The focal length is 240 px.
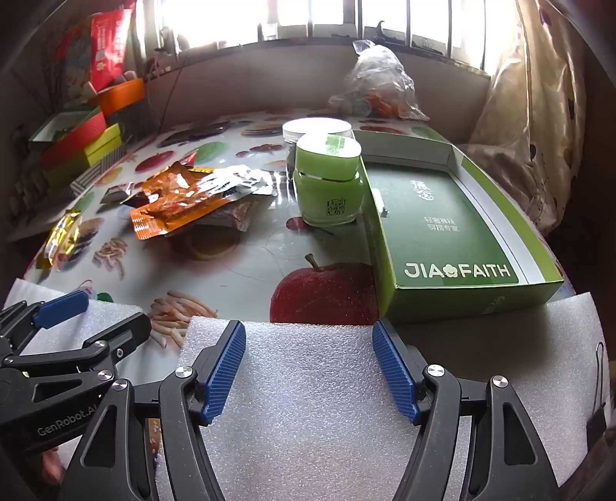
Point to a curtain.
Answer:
(534, 127)

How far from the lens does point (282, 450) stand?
0.082 meters

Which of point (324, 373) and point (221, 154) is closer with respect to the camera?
point (324, 373)

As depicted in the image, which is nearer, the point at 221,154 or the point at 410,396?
the point at 410,396

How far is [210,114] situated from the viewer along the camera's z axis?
568mm

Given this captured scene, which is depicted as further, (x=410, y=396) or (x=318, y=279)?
(x=318, y=279)

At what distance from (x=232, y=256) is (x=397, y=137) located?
0.821 feet

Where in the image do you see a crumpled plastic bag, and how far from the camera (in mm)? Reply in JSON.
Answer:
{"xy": [379, 82], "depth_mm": 401}

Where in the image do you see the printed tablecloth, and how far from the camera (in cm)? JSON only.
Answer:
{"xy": [246, 266], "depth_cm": 16.6}

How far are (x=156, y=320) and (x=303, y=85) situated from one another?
665mm

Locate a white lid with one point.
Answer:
(318, 129)

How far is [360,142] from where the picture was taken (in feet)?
0.890

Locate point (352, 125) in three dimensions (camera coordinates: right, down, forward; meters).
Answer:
(0.091, -0.274, 0.413)

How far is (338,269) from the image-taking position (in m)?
0.161

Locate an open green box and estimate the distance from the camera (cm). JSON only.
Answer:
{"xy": [454, 231], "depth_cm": 18.0}

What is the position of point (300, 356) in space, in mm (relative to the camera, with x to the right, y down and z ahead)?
(-3, 48, 115)

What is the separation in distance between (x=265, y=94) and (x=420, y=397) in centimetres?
72.7

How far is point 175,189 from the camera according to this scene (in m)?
0.197

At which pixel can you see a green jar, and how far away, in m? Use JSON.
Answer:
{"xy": [328, 184], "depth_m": 0.160}

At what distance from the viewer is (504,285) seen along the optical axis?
0.323ft

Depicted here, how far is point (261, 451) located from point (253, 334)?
6.4cm

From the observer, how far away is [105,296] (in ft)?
0.490

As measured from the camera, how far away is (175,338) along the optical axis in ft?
0.420
